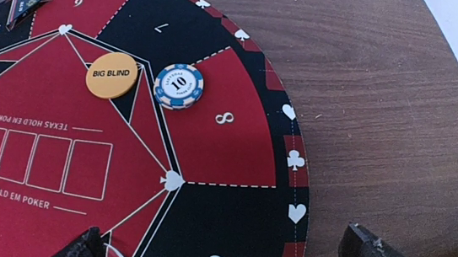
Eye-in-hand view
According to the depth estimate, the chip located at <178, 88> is 23.0 cm from the camera.
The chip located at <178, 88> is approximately 4.0 cm in width.
